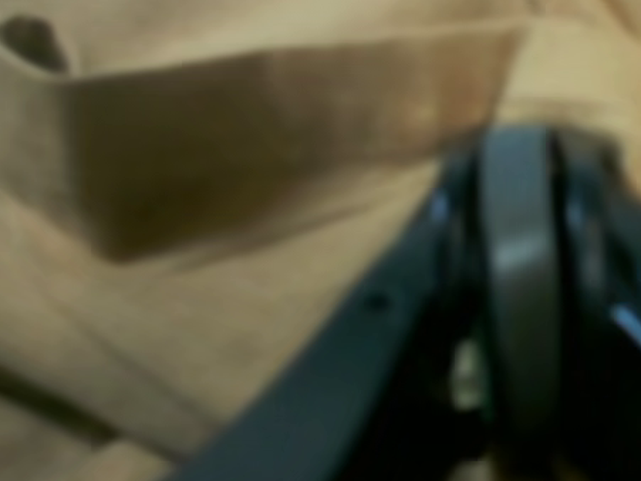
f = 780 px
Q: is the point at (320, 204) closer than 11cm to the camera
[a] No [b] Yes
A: a
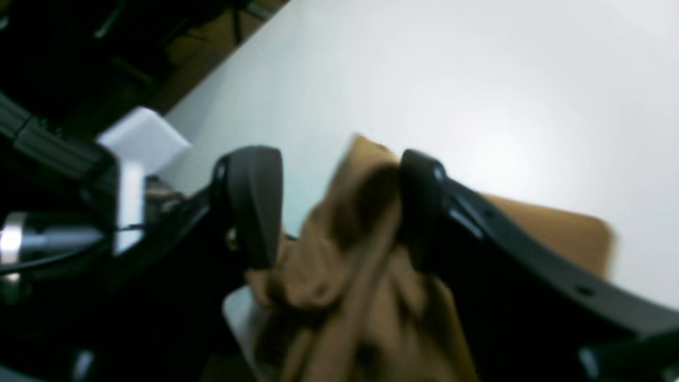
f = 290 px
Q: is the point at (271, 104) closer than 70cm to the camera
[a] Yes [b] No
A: a
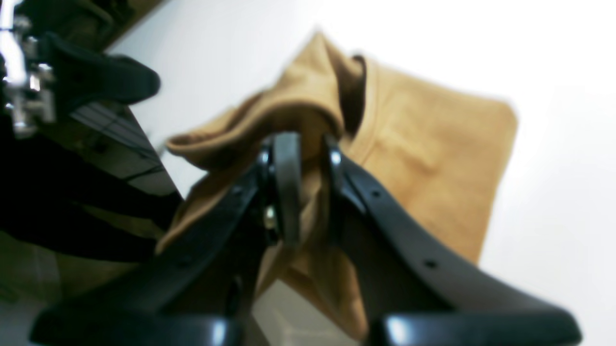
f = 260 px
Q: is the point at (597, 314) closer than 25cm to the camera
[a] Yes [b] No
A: a
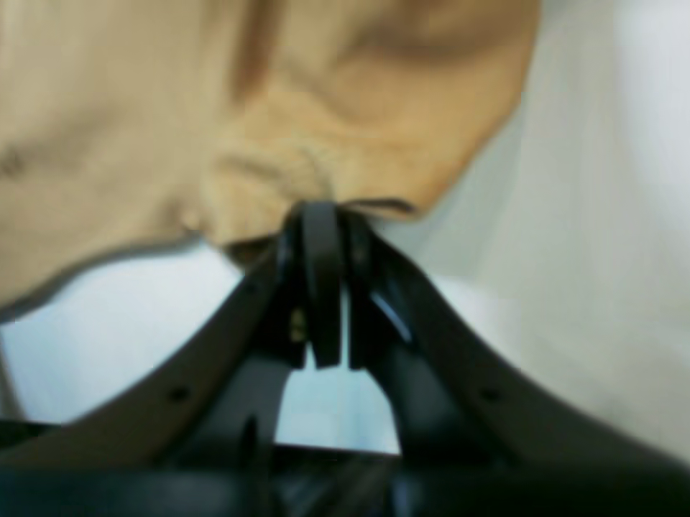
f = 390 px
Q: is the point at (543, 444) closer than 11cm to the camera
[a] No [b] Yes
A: b
